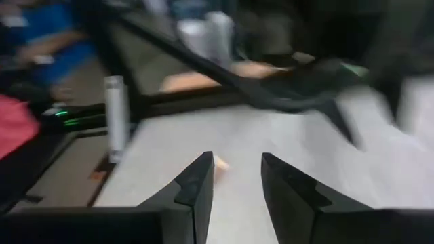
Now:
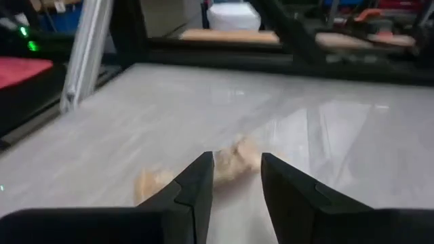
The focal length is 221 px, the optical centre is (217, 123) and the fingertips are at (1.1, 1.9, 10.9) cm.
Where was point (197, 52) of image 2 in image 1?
[184, 100]
